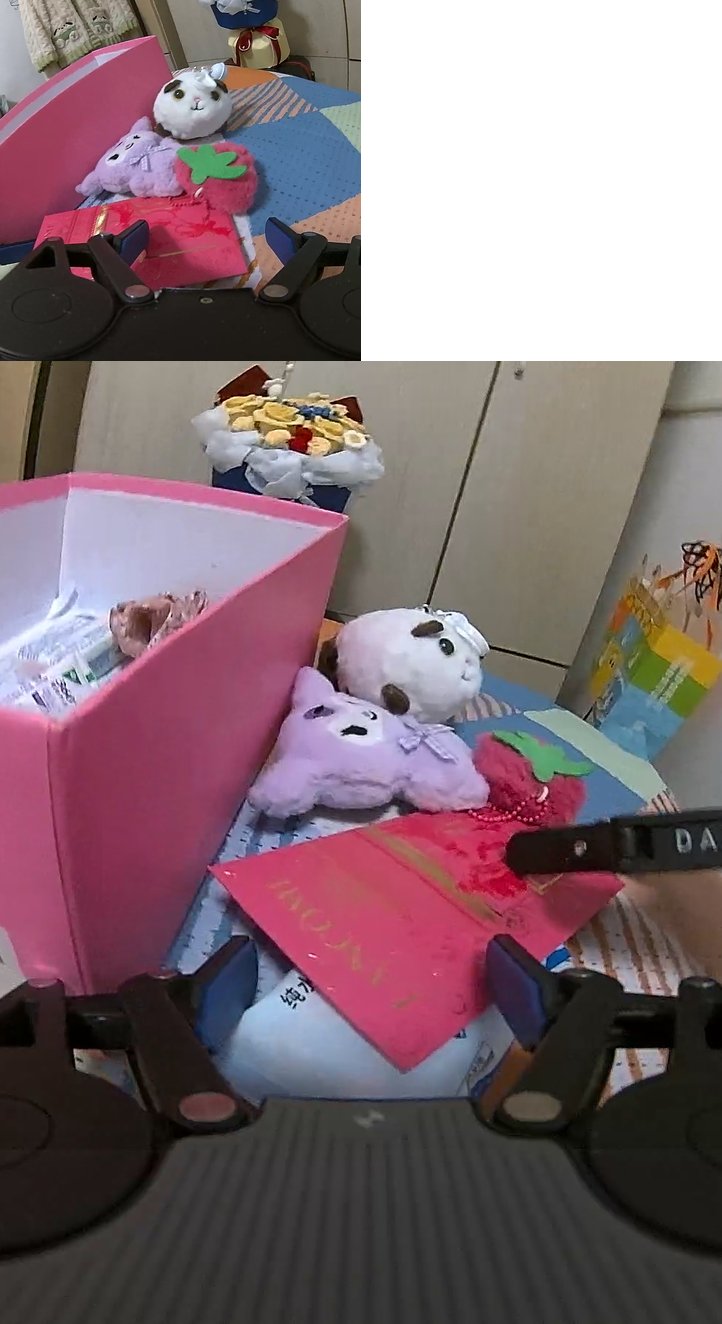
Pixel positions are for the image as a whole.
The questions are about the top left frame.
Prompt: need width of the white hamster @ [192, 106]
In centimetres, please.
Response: Roughly 6.6 cm.

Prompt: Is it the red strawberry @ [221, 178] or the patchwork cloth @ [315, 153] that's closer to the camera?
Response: It's the red strawberry.

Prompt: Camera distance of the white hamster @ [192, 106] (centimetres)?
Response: Close to 20.1 cm.

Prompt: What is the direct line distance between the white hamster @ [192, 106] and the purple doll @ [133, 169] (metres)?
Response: It comes to 0.075 m.

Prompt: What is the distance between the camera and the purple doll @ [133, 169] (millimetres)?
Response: It's roughly 197 mm from the lens.

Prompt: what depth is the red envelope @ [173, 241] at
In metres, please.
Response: I'd estimate 0.154 m.

